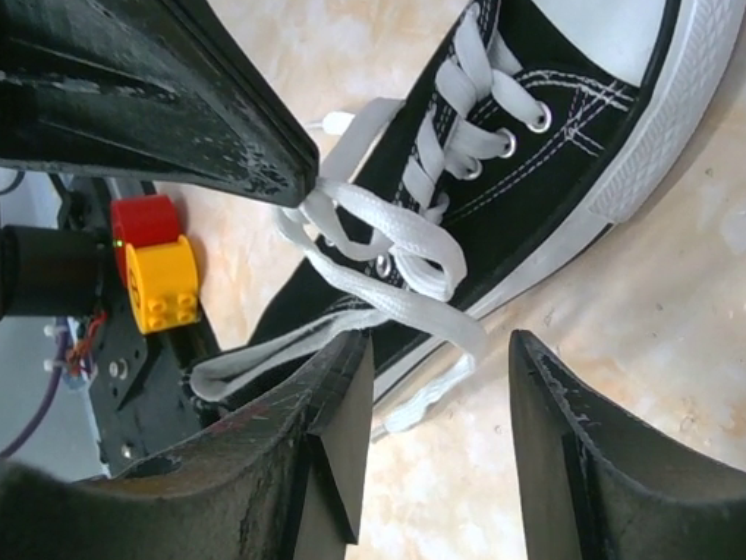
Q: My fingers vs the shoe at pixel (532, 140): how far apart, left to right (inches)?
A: With respect to the gripper tips, the lateral displacement of the shoe at pixel (532, 140) is 1.1 in to the right.
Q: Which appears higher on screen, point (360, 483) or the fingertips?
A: In the photo, the fingertips appear higher than point (360, 483).
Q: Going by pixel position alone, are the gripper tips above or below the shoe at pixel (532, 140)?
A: The gripper tips appear below the shoe at pixel (532, 140) in the frame.
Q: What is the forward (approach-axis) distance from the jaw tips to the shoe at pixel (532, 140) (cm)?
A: Only counting the approach direction, the shoe at pixel (532, 140) is forward of the fingertip plane by 7.4 cm.
